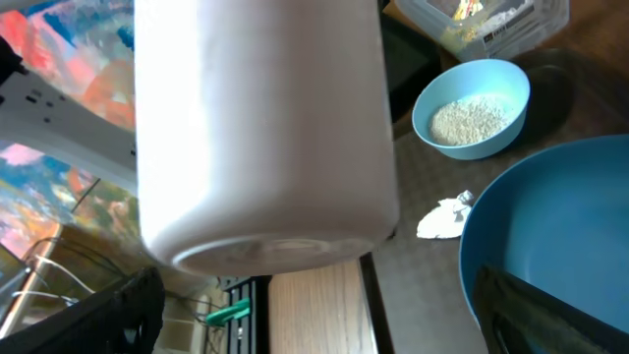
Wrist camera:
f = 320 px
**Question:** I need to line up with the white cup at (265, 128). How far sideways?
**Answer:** 0.8 cm left.

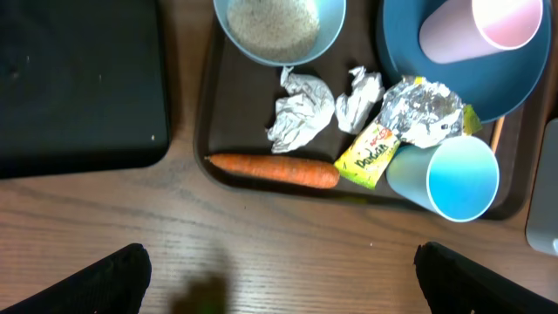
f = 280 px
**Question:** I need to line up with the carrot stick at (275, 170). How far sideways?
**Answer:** 0.6 cm left.

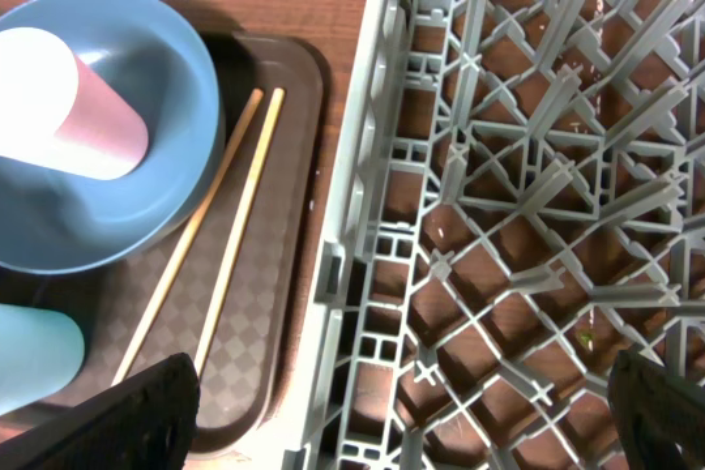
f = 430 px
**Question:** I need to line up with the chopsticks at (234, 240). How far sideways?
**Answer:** 11.6 cm left.

